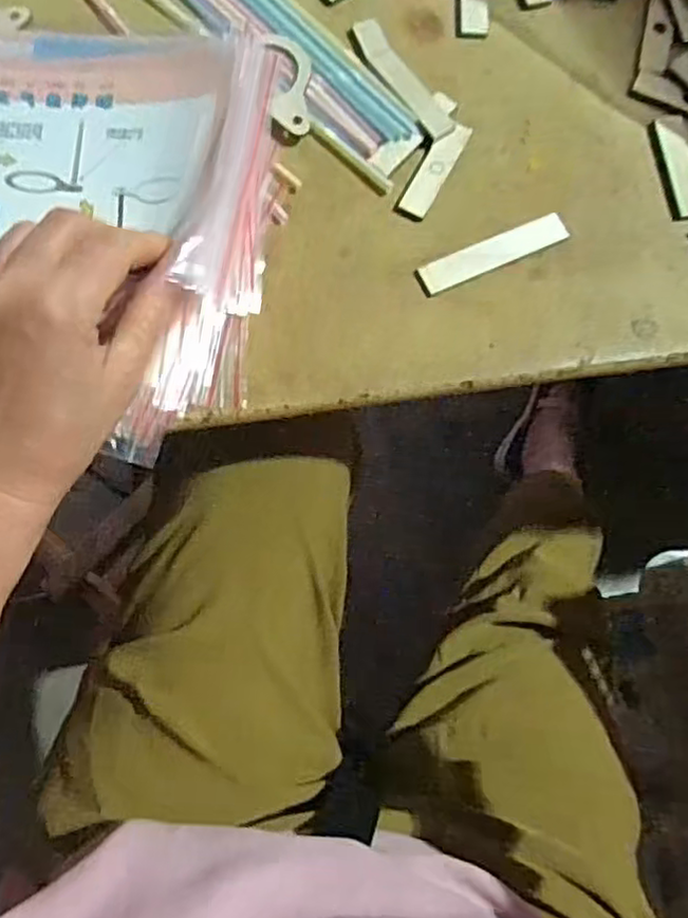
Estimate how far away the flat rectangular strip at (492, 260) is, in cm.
35.4
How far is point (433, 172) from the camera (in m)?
0.362
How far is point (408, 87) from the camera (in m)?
0.371
